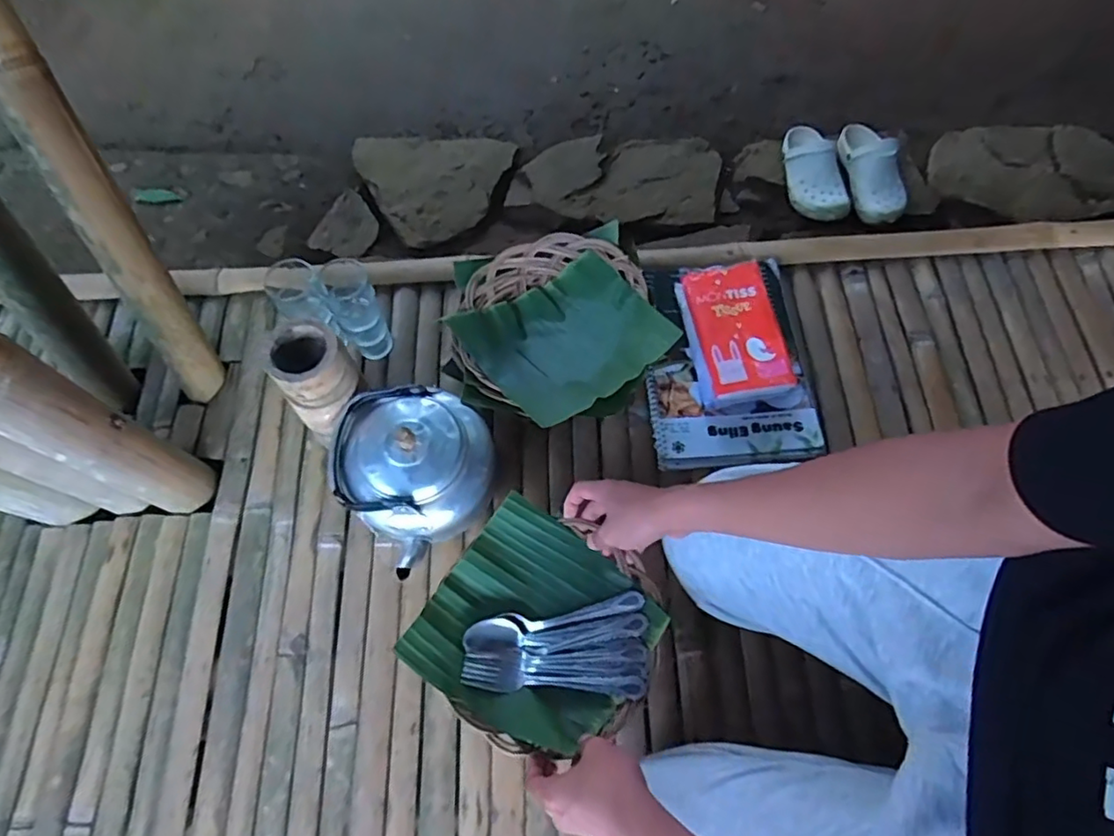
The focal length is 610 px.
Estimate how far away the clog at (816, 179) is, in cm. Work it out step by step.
Edge pixels: (799, 125), (825, 221)
Actual span ≈ 21.3 cm
Span in the image = √((825 - 799)² + (221 - 125)²) = 99 px
Distance = focal length × actual span / span in the image = 610 × 21.3 / 99 = 131.2 cm
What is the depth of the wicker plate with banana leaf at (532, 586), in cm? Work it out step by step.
Edge pixels: (444, 577), (626, 717)
Actual span ≈ 24.4 cm
Span in the image = √((626 - 444)² + (717 - 577)²) = 230 px
Distance = focal length × actual span / span in the image = 610 × 24.4 / 230 = 64.7 cm
